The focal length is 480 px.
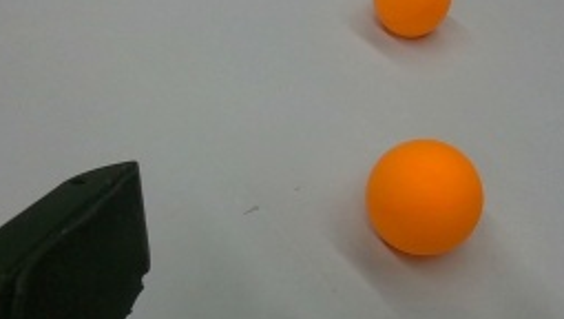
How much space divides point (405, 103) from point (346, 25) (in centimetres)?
6.0

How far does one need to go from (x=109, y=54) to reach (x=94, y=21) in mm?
26

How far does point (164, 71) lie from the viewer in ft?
0.73

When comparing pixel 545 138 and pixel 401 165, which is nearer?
pixel 401 165

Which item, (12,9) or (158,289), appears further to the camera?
(12,9)

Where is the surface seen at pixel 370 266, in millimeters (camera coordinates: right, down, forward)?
(31, 37, 166)

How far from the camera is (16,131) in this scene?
198 mm

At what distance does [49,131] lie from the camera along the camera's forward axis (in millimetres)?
199

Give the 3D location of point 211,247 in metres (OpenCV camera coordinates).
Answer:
(-0.024, 0.030, 0.170)

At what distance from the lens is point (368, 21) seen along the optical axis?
0.825 ft

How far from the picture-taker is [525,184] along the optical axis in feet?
0.62

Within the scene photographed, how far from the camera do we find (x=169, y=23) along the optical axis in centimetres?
24.3

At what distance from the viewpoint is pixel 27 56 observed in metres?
0.22

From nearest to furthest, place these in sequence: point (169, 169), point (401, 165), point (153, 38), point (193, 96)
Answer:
point (401, 165) < point (169, 169) < point (193, 96) < point (153, 38)

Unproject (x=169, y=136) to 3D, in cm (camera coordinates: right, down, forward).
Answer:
(-4.4, -0.9, 19.9)

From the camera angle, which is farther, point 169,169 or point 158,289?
point 169,169

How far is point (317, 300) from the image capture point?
0.520ft

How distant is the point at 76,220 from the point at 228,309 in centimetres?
9.6

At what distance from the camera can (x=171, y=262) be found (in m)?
0.17

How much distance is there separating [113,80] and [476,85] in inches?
6.58

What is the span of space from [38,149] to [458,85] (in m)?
0.18

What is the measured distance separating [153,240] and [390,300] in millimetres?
83

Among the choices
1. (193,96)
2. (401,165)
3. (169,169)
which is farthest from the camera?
(193,96)
